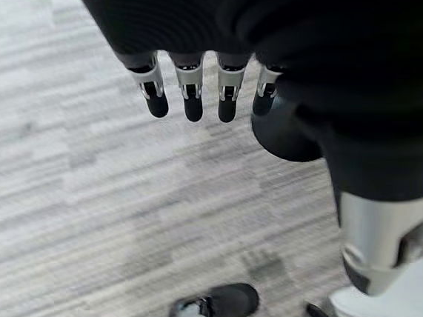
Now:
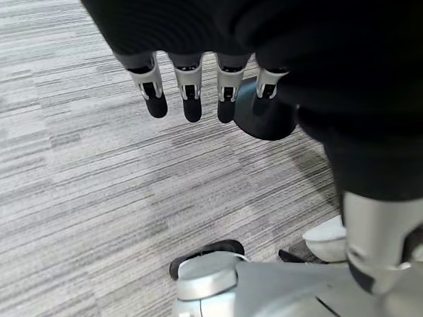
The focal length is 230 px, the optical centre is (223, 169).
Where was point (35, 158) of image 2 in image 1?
[54, 179]
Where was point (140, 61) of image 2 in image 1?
on the gripper
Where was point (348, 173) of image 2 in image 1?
on the gripper
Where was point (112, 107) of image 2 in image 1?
[129, 127]
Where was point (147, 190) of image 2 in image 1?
[153, 216]
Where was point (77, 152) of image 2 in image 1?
[91, 174]
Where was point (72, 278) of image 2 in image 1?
[71, 307]
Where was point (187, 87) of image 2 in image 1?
on the gripper
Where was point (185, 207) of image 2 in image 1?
[193, 237]
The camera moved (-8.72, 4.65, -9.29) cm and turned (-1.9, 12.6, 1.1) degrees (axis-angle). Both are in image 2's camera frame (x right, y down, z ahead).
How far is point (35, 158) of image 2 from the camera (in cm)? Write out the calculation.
In image 1: (54, 179)
Lens distortion: small
With the camera's turn undone = (54, 179) rotated by (1.9, -12.6, -1.1) degrees = (-40, 177)
Parallax in x = -40 - 35 = -75 px
Pixels from centre = -40 - 223 = -263 px
Depth = (focal length · move right - pixels from centre · move ahead) / parallax = (230 · (-8.72) - (-263) · (-9.29)) / (-75) = (-2005.6 - 2443.27) / (-75) = -4448.87 / (-75) = 59.3 cm
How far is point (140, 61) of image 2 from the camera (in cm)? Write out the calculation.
In image 1: it moves with the camera, so can't triangulate
Depth ≈ 10.7 cm
